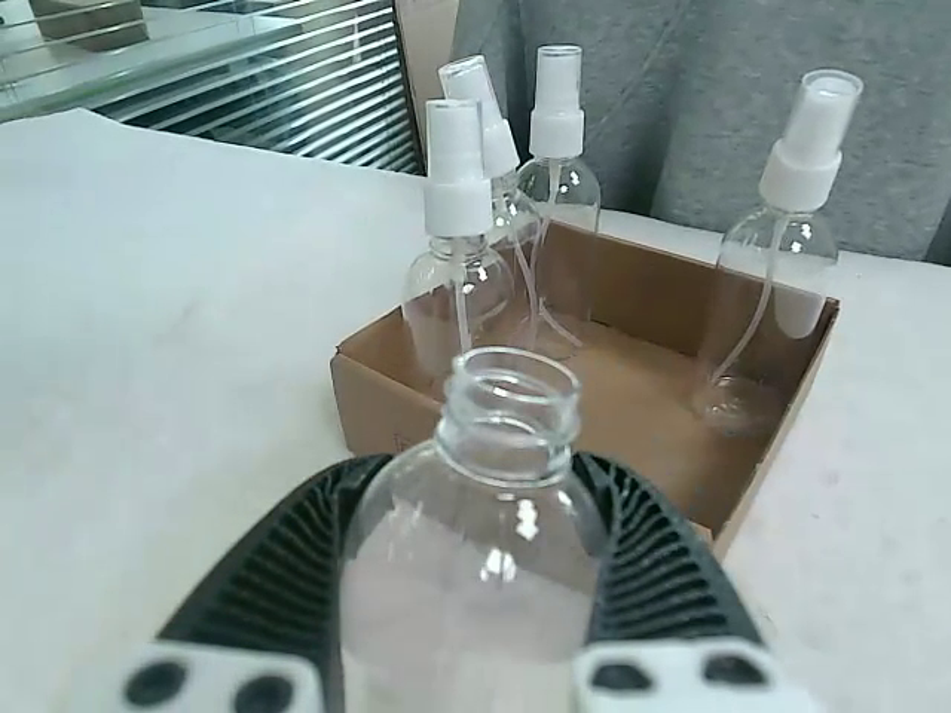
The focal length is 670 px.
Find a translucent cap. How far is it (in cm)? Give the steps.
Position in the image: (456, 193)
Endpoints: (457, 100), (457, 235)
Span in the image = 235 - 100 = 135 px
Actual span ≈ 4.1 cm
Distance = focal length × actual span / span in the image = 670 × 4.1 / 135 = 20.3 cm
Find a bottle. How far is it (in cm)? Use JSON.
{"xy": [777, 253], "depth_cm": 25.0}
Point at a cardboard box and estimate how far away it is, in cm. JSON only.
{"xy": [635, 367], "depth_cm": 33.5}
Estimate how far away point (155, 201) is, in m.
0.508
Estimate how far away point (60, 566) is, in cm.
25.2
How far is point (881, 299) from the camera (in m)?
0.387
